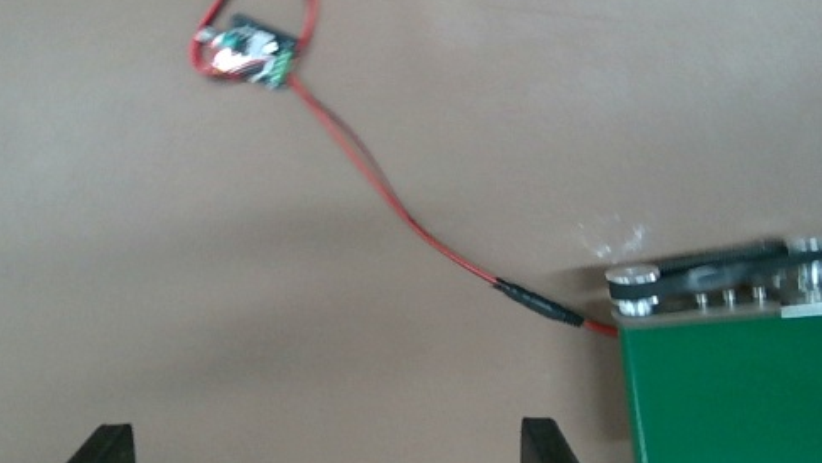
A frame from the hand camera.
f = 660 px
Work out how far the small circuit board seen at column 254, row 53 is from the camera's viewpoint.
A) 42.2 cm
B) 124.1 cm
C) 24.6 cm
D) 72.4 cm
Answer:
A) 42.2 cm
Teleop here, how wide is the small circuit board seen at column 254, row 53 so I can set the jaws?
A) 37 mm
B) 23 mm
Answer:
A) 37 mm
